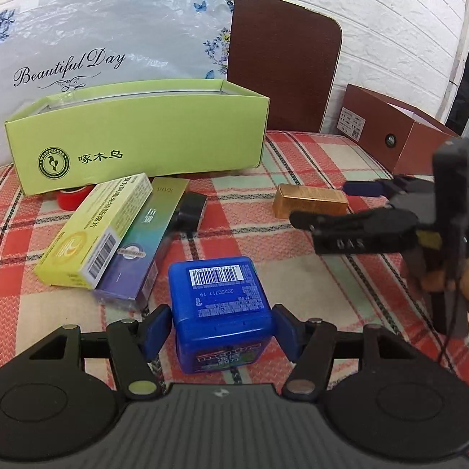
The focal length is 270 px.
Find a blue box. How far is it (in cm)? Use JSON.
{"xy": [221, 311], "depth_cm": 13.3}
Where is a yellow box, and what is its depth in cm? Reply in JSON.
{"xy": [75, 259], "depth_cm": 17.0}
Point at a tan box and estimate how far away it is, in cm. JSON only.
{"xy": [292, 197], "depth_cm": 26.7}
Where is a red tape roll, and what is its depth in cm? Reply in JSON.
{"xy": [69, 199], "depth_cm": 24.8}
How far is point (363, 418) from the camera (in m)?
0.044
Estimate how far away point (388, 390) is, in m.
0.051
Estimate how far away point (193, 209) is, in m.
0.235
